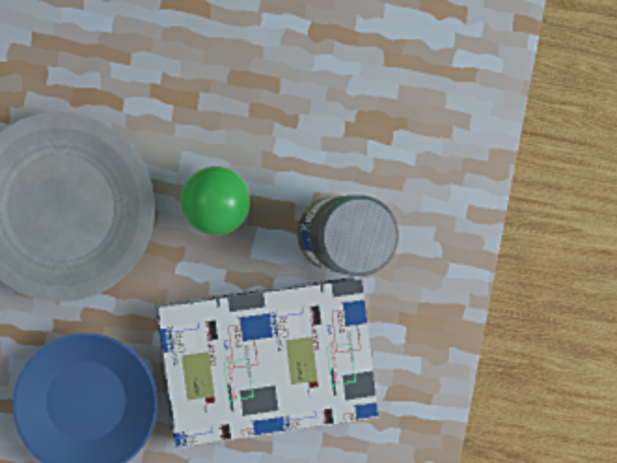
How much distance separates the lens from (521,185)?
5.885ft

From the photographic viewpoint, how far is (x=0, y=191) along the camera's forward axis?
0.959 m

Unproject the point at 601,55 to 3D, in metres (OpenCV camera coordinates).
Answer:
(0.496, -0.299, 1.817)

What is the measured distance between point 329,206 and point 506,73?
26.2 cm

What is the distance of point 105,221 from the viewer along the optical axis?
98.4 cm

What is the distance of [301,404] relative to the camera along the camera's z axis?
3.270 ft

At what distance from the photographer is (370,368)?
3.314 ft

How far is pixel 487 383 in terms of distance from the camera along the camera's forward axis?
1.789 m

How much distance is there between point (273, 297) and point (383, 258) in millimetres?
124

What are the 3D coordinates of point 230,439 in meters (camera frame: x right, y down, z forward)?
(-0.076, 0.204, 0.984)

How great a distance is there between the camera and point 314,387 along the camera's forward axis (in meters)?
0.999

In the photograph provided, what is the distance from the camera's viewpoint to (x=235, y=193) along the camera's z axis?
95.1 cm

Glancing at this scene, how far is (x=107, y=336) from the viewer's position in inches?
38.04

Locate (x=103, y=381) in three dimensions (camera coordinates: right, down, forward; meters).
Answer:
(-0.203, 0.149, 0.986)
